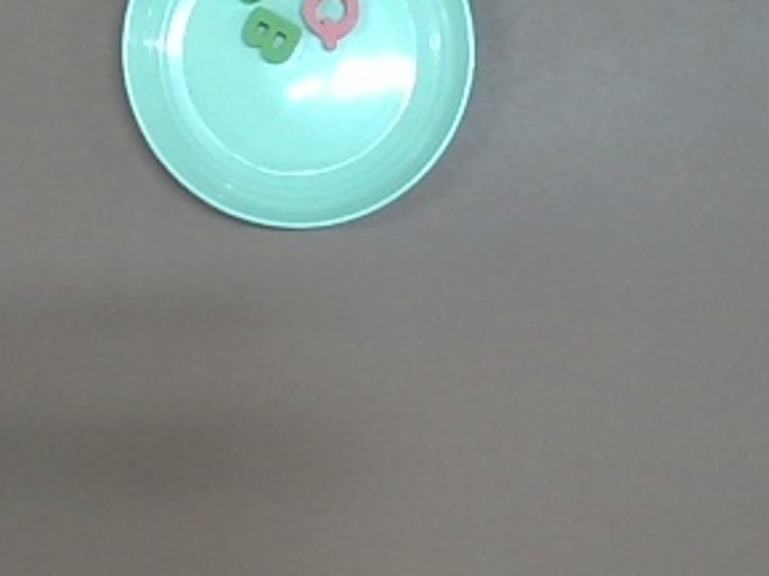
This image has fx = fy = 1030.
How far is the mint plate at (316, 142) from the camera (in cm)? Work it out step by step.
True size ≈ 19.9 cm
Edges: (120, 51), (473, 51)
Size in the image = 473 - 120 = 353 px
Depth = focal length · true size / size in the image = 1030 · 19.9 / 353 = 58.1 cm
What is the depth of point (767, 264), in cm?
61.0
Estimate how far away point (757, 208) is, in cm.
60.7
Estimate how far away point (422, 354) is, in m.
0.616
